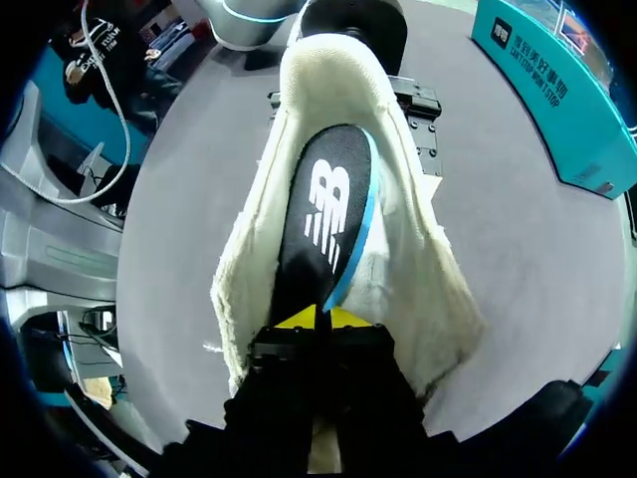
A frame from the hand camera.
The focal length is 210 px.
The 3D distance between the spot at (262, 342) and the spot at (350, 75) comes to 4.6in.
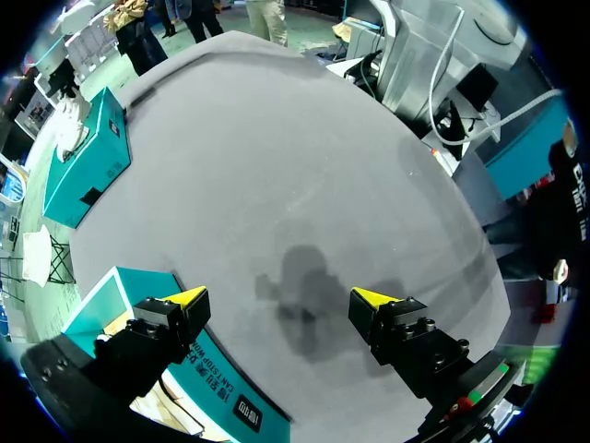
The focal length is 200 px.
The 3D distance between the spot at (165, 197) and the spot at (358, 123) comes to 17.8in.
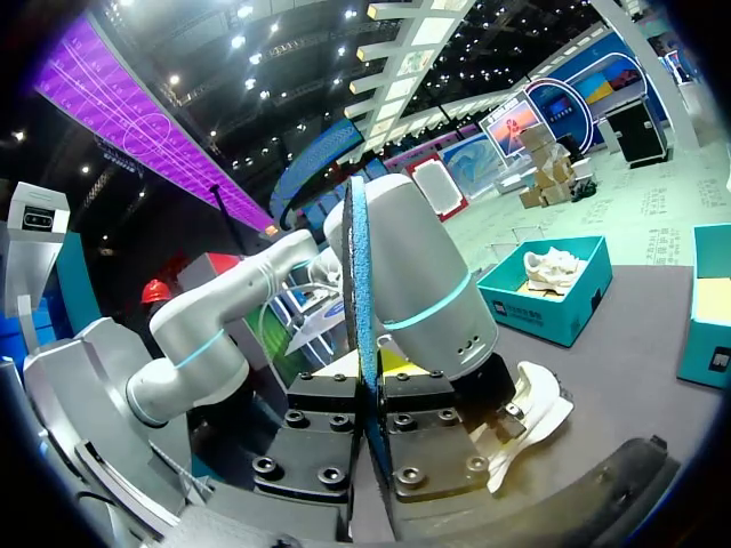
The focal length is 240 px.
The 3D distance between the spot at (446, 155) and the spot at (330, 195) comes to 170.2in.
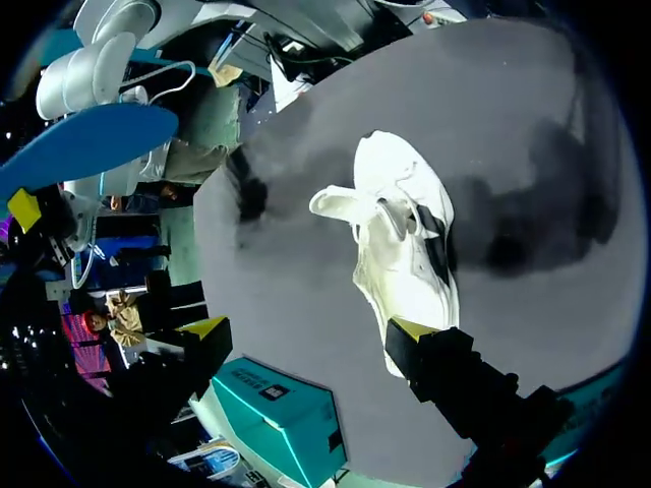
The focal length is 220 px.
The 3D distance between the spot at (288, 161) and the spot at (289, 278) comes to 9.3in.
